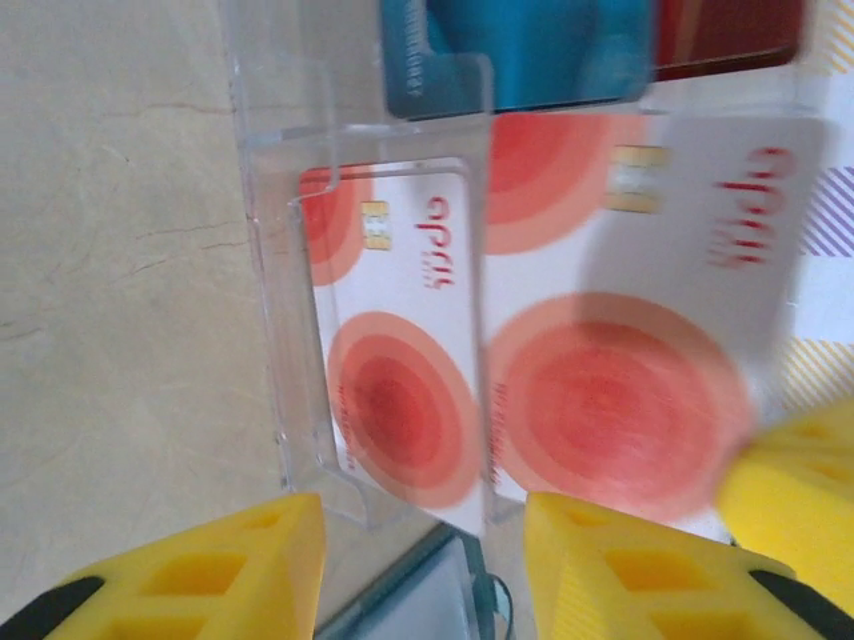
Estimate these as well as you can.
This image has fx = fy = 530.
> In order to align with the blue card near (521, 54), should the arm translate left or right?
Right.
> What's the remaining forward stroke to the blue card near (521, 54) in centimeters? A rough figure will do. Don't use digits.
Five centimetres.
> In the wrist cam view, is the blue card near (521, 54) up or down from where the gripper points, and by how much in centimeters? A rough figure will do. Don't use digits.
Up by seven centimetres.
